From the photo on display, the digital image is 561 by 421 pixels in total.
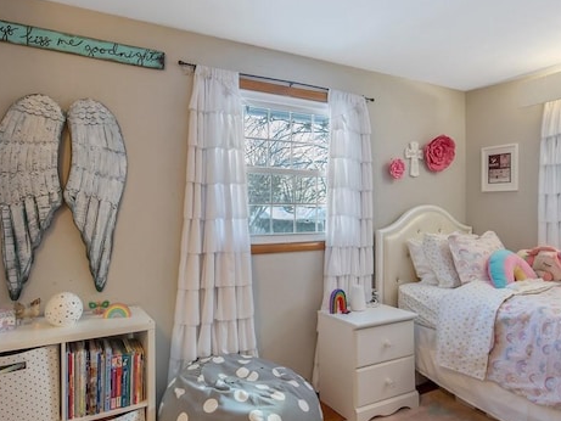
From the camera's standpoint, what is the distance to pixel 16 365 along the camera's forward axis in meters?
1.46

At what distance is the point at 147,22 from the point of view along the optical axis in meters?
2.10

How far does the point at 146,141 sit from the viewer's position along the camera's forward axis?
209cm

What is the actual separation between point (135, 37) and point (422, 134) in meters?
2.30

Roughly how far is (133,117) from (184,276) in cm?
93

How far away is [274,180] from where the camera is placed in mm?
2552

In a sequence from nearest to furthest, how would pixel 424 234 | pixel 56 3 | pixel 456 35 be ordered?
pixel 56 3 → pixel 456 35 → pixel 424 234

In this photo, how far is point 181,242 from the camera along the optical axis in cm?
212

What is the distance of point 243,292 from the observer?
2.24 meters

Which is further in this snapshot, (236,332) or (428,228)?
(428,228)

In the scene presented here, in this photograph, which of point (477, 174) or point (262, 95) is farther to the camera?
point (477, 174)

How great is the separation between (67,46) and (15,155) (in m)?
0.61

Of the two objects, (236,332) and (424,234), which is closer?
(236,332)

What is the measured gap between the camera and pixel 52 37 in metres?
1.87

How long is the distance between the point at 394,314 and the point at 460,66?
187cm

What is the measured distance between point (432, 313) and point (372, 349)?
52 cm

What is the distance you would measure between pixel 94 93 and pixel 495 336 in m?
2.56

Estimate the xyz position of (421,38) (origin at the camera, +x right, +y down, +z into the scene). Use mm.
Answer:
(862, -1051, 2327)

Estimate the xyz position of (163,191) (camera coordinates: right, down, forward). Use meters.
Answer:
(-0.67, -0.11, 2.12)

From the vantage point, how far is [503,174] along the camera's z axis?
318 centimetres

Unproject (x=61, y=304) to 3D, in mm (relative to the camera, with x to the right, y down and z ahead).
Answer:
(-975, 420, 1637)

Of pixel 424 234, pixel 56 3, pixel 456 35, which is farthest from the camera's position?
pixel 424 234

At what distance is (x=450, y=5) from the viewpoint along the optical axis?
6.40ft
